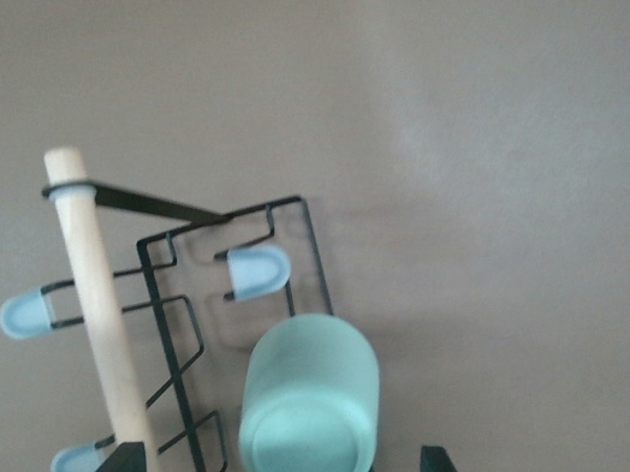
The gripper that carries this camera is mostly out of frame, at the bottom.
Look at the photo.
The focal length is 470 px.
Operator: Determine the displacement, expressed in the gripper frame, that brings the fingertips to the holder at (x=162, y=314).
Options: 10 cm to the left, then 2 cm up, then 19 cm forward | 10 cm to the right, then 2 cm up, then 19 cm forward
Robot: 10 cm to the left, then 2 cm up, then 19 cm forward
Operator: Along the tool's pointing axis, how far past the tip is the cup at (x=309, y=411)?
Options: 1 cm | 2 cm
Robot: 2 cm
